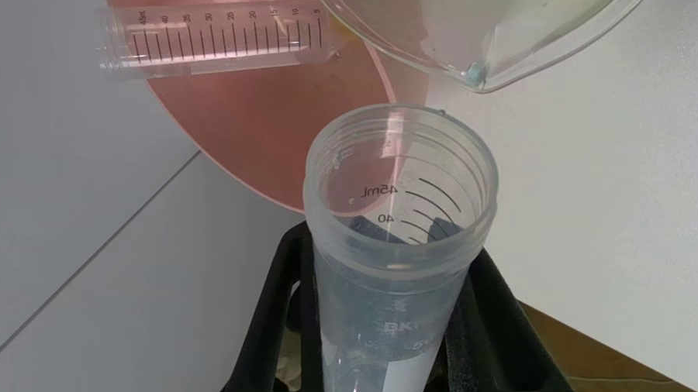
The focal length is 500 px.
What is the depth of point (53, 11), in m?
0.263
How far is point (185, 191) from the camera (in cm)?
43.6
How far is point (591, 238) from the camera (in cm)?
27.1
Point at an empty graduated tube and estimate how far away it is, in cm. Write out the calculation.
Location: (218, 41)
Opposite edges: (101, 44), (342, 33)
Size in pixels = √((342 - 101)² + (44 - 33)²) = 241 px
Physical size ≈ 10.7 cm
Distance = focal length × physical size / size in pixels = 500 × 10.7 / 241 = 22.2 cm
